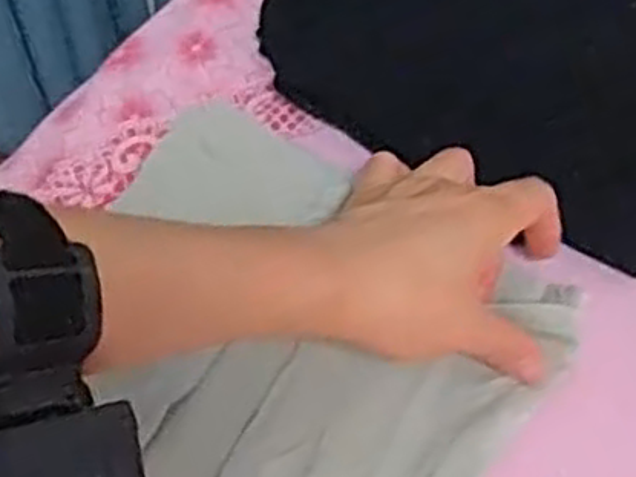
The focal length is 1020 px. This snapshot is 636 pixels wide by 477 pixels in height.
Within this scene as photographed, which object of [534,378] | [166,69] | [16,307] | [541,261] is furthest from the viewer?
[166,69]

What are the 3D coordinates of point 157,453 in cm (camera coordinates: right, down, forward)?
(-7.1, 9.5, 45.3)

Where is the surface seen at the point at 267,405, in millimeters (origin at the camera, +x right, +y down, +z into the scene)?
(-23, 75, 461)

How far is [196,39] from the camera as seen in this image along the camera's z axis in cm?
60.8

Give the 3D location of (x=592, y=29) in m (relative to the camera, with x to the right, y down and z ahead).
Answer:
(0.148, -0.112, 0.549)

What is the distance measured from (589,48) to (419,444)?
0.238m

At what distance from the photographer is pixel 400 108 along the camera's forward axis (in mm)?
560

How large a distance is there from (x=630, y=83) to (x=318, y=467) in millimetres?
260

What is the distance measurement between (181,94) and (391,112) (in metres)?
0.122

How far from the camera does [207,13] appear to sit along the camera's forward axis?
0.622 m

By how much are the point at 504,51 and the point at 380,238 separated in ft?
0.656

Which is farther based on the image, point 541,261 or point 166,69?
point 166,69

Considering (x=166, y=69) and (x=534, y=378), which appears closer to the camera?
(x=534, y=378)

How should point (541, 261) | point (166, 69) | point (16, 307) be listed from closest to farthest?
point (16, 307) < point (541, 261) < point (166, 69)

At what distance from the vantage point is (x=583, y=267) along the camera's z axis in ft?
1.658

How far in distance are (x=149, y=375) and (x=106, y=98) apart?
7.70 inches

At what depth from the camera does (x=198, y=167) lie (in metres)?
0.536

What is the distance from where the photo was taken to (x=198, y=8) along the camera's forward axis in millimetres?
628

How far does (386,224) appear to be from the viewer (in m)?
0.409

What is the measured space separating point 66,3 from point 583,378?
2.648ft

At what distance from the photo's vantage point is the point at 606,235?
0.514m

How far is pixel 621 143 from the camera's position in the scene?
0.528m
